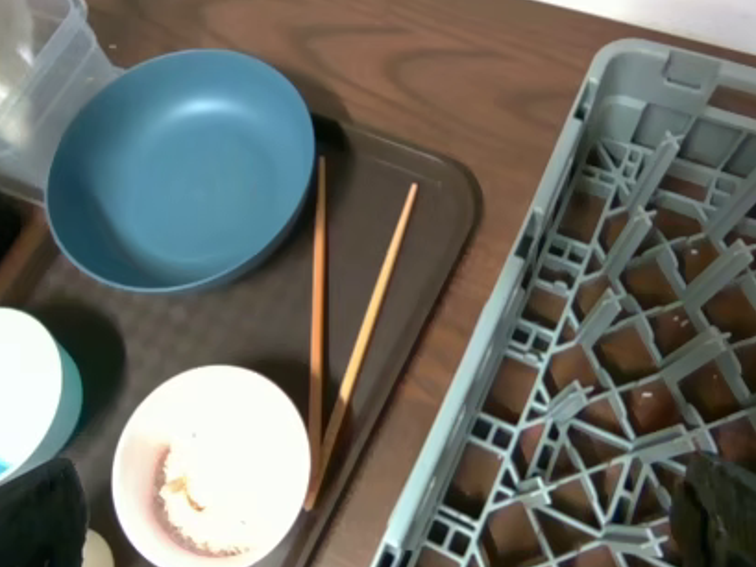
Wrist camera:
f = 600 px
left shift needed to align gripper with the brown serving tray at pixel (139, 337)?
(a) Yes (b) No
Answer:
(a)
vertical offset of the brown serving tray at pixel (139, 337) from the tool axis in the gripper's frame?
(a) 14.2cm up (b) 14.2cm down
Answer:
(b)
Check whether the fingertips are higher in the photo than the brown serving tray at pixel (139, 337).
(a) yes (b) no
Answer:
(b)
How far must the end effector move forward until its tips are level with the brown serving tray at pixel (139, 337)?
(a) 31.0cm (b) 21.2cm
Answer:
(a)
